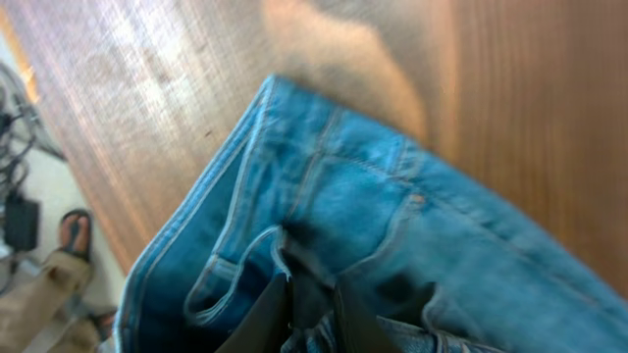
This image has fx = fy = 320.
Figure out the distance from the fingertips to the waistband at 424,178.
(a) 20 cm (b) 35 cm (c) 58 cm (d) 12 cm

d

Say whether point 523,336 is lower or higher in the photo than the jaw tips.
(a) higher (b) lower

b

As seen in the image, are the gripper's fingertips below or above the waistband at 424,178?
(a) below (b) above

a

